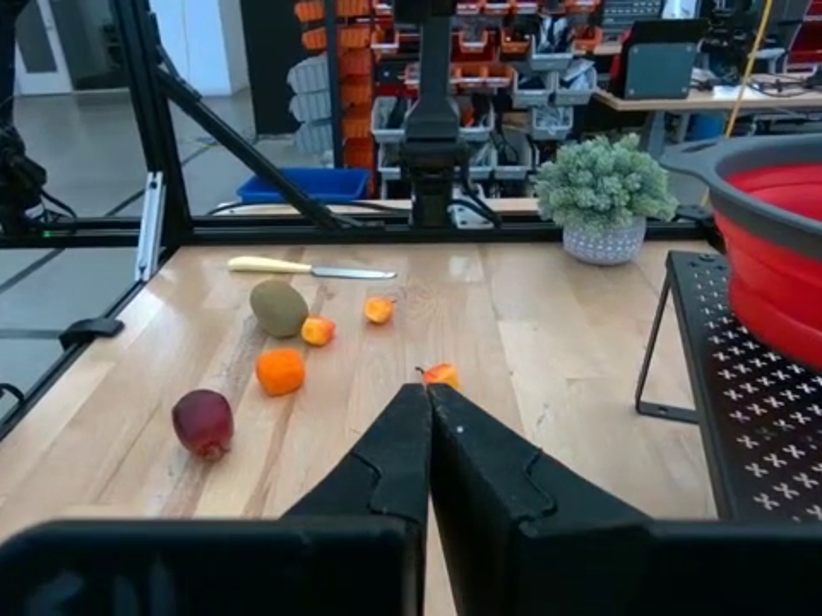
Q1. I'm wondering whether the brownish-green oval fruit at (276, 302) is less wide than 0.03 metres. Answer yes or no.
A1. No

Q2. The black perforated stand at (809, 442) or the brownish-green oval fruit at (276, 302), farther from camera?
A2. The brownish-green oval fruit

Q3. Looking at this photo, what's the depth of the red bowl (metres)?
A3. 0.219 metres

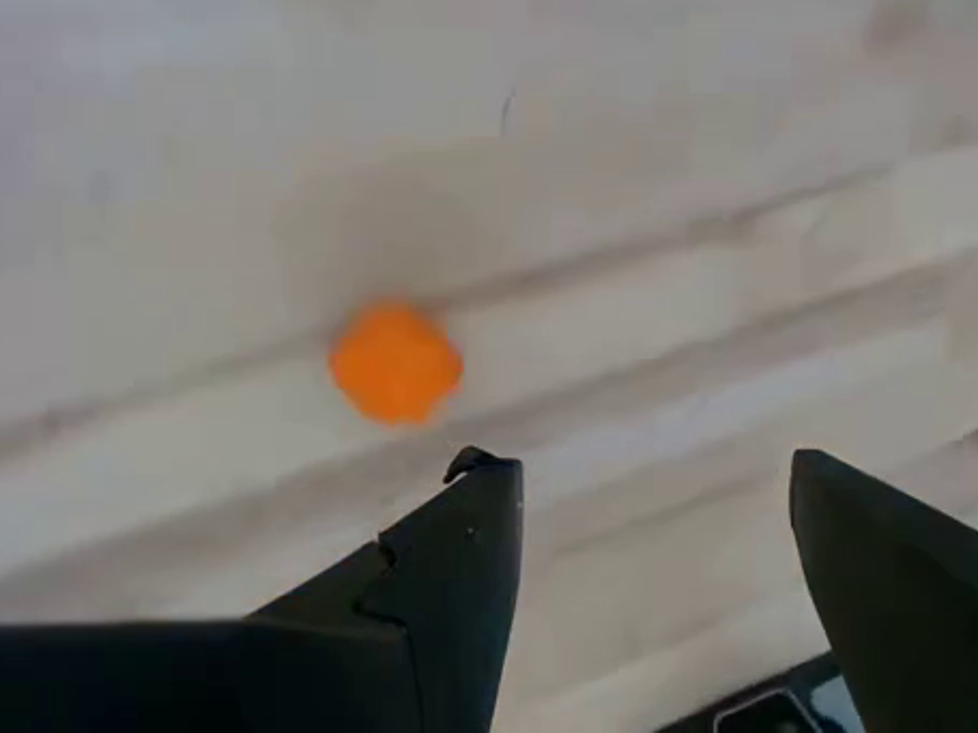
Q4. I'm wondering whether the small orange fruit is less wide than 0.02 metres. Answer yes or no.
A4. No

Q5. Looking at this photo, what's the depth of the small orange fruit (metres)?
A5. 0.225 metres

